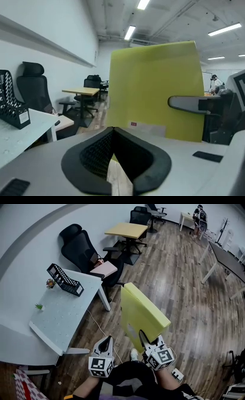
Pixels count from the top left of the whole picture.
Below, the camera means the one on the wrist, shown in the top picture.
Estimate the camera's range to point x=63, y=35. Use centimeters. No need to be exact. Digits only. 109
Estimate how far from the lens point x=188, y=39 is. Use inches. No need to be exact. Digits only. 145
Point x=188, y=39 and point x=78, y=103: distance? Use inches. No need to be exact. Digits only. 235
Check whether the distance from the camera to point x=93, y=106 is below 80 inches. Nope.
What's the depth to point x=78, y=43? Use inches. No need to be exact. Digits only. 70
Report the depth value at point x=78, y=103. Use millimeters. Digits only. 2352
